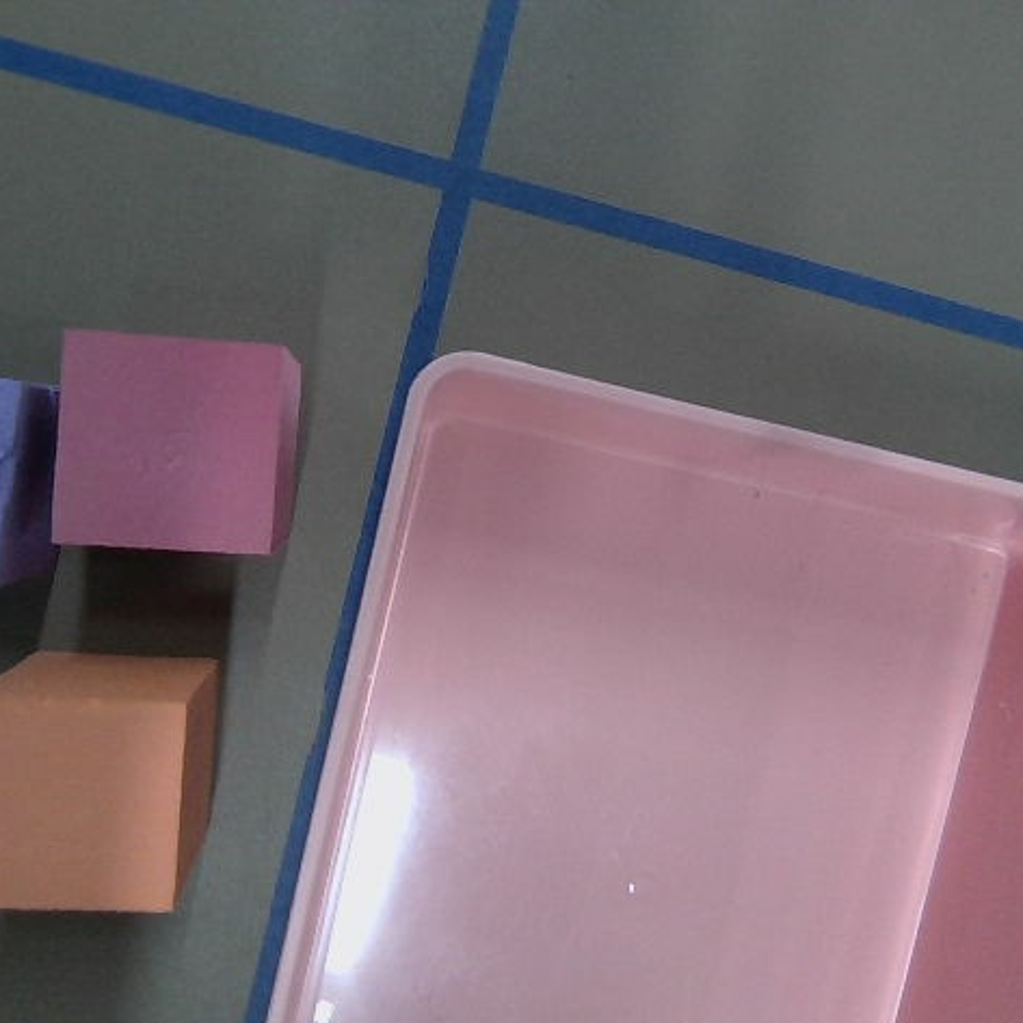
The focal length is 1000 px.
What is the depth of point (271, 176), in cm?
33.3
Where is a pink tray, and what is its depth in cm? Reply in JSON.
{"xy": [749, 729], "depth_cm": 36.4}
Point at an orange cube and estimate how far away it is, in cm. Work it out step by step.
Pixel: (87, 747)
Endpoints: (80, 909), (94, 656)
Apparent span = √((94 − 80)² + (909 − 656)²) = 253 px
Physical span ≈ 7.8 cm
Distance = focal length × physical span / apparent span = 1000 × 7.8 / 253 = 30.8 cm
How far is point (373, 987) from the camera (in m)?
0.35
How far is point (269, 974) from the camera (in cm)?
35.1
